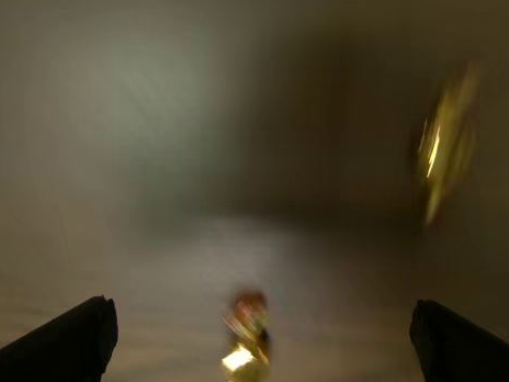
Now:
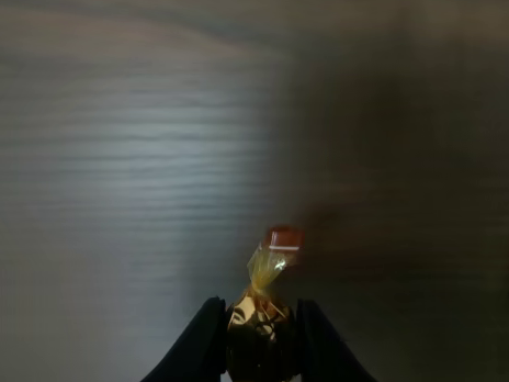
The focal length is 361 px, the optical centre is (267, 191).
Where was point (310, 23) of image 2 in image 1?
out of view
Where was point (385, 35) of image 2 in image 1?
out of view
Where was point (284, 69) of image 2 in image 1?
out of view
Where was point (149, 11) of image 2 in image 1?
out of view
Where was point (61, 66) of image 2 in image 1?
out of view
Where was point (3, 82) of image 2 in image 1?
out of view
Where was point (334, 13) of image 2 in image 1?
out of view
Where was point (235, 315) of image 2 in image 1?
on the gripper
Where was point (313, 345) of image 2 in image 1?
on the gripper
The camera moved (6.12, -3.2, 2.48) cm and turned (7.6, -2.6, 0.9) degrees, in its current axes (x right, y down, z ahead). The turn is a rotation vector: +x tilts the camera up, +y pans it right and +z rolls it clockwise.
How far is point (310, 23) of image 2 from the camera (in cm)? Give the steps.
Match in image 1: out of view, so can't triangulate
Depth: about 11.1 cm
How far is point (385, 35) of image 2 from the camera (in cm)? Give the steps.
Match in image 1: out of view, so can't triangulate
Depth: about 11.1 cm
